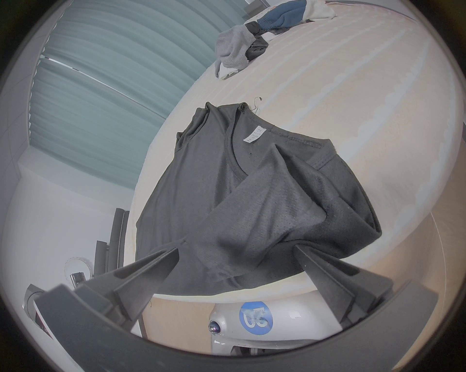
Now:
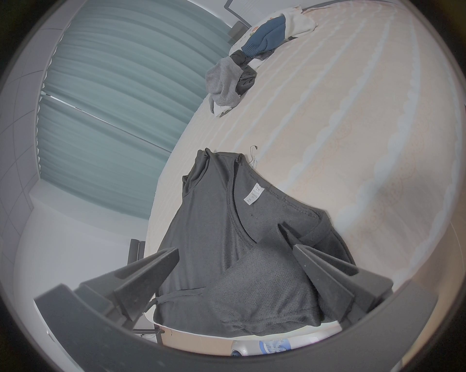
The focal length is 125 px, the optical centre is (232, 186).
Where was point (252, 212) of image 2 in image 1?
[250, 151]
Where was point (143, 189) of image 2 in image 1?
[133, 156]
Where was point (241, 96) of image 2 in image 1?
[249, 61]
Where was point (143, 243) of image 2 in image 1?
[128, 212]
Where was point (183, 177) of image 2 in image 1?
[178, 134]
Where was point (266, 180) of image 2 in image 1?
[268, 122]
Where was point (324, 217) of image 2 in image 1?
[328, 143]
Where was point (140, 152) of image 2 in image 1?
[133, 117]
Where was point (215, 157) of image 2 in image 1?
[216, 109]
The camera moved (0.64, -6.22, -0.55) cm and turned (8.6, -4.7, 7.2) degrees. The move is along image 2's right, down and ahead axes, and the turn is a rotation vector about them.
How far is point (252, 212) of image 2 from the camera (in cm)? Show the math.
In image 1: (250, 151)
Lens distortion: small
With the camera's turn undone = (250, 151) rotated by (-8.6, 4.7, -7.2) degrees = (257, 168)
Parallax in y = 168 − 212 = -44 px
Pixels from centre = 168 − 186 = -18 px
Depth = (focal length × move down − pixels from centre × move ahead) / parallax = (125 × (-6.22) − (-18) × (-0.55)) / (-44) = (-777.5 − 9.9) / (-44) = -787.4 / (-44) = 17.9 cm
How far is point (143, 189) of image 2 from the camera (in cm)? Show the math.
In image 1: (133, 156)
Lens distortion: too large to triangulate
Estimated depth ≈ 178.7 cm
